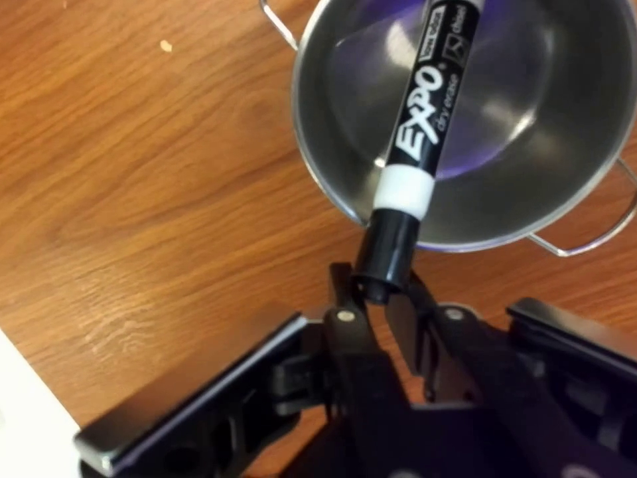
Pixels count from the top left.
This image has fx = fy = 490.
**Is it the marker at x=428, y=109 or point x=459, y=125 that's farther from the camera?**
point x=459, y=125

**How long would a straight line from point x=190, y=64 to the marker at x=428, y=109 be, in mm?**
121 mm

**Which object, point x=47, y=269 or point x=441, y=419, has more distance to the camera?**
point x=47, y=269

**Work out how far point x=488, y=195 is from the camera's viewpoint. Answer in mm.**
194 mm

